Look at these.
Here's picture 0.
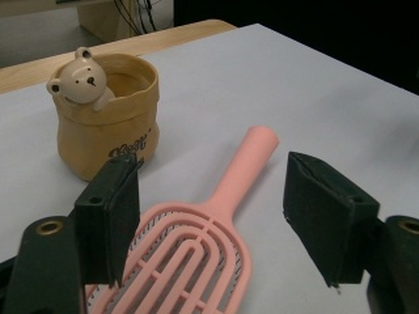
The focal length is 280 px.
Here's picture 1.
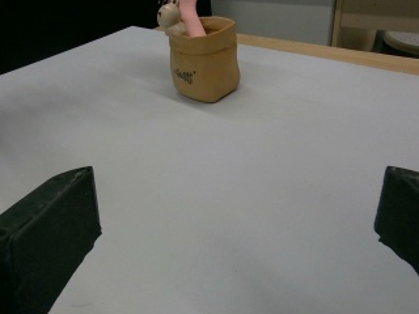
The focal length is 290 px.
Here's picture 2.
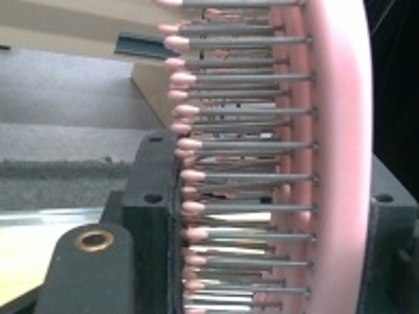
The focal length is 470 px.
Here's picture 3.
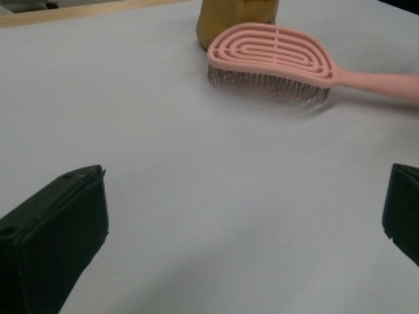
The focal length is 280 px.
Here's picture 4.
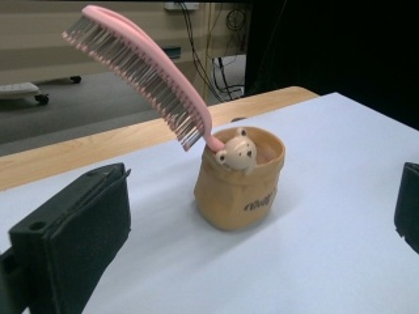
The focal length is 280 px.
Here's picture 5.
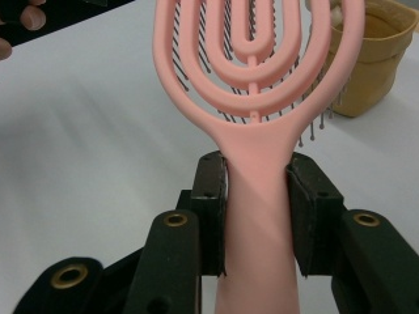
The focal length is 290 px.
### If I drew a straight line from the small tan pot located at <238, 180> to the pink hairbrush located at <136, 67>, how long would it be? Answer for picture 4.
11.9 centimetres

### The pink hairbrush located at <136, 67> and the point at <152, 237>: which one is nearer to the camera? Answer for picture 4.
The pink hairbrush located at <136, 67>

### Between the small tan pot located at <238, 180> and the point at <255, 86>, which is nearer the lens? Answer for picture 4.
The small tan pot located at <238, 180>

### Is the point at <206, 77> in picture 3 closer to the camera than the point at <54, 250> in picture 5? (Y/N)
N

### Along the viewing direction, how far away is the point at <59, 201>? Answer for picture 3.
6.8 centimetres

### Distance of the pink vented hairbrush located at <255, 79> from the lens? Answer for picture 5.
8.7 centimetres

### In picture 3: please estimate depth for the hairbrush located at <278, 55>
24.4 centimetres

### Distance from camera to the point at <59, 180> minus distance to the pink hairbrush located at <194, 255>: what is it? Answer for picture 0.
5.6 centimetres

